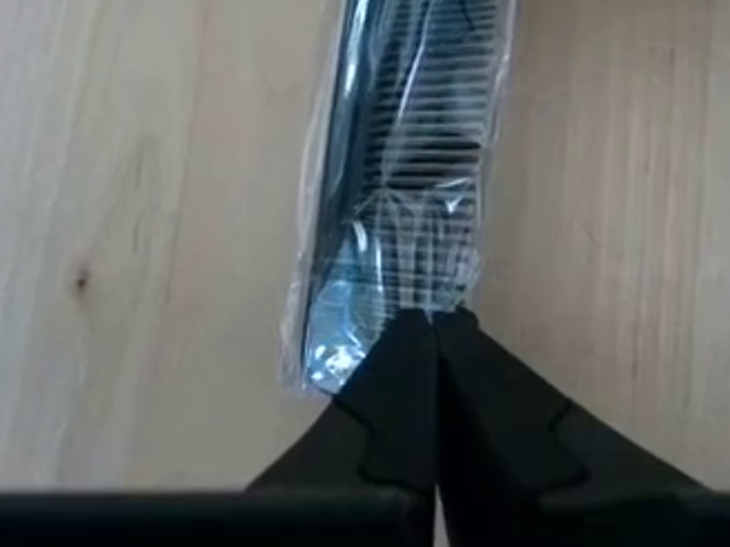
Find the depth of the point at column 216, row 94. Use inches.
5.4 inches, roughly.
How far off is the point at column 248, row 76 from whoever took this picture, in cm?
It's 13.6 centimeters away.
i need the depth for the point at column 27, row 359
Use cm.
The camera is 13.8 centimeters from the point at column 27, row 359.
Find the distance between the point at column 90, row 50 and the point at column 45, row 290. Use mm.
48 millimeters
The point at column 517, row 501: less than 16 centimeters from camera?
Yes.
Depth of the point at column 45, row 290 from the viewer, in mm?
Looks like 138 millimeters.
